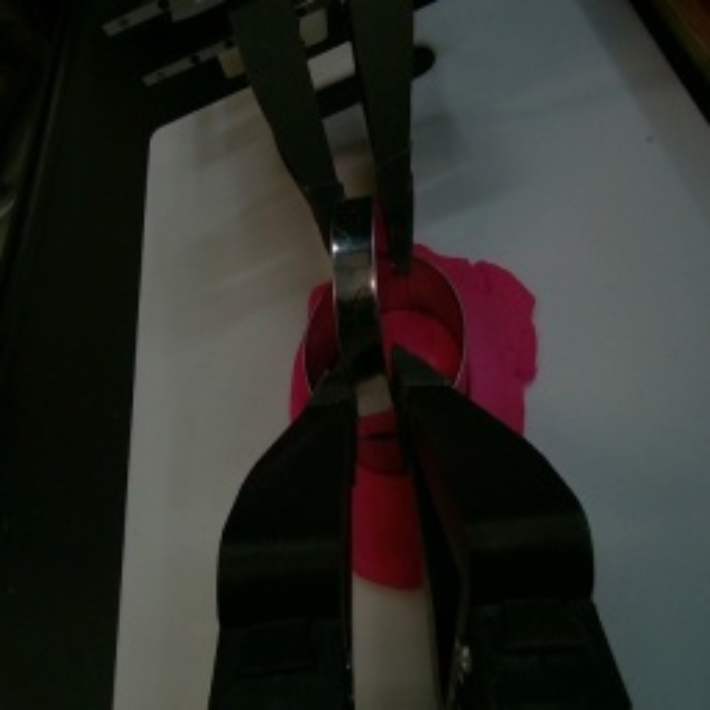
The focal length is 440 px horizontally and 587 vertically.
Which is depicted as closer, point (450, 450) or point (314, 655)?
point (314, 655)

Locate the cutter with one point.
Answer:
[353,278]

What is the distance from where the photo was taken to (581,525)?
0.237 feet

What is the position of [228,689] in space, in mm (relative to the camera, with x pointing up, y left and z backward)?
(-37, 18, -64)

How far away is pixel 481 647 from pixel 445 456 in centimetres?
3.0

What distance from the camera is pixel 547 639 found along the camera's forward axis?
0.220 feet

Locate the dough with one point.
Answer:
[478, 320]

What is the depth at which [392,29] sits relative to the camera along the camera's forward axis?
7.18 inches

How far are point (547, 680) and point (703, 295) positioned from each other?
0.621 ft

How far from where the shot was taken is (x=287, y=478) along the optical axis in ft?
0.290

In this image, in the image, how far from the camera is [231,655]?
0.068 metres

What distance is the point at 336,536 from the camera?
0.073 metres

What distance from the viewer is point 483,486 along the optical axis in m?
0.082

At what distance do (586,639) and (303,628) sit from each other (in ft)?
0.146

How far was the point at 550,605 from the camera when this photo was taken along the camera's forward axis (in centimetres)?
7.1

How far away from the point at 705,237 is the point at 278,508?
0.223 meters

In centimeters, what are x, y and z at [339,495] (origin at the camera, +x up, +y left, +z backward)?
(-2.0, 0.2, -8.3)
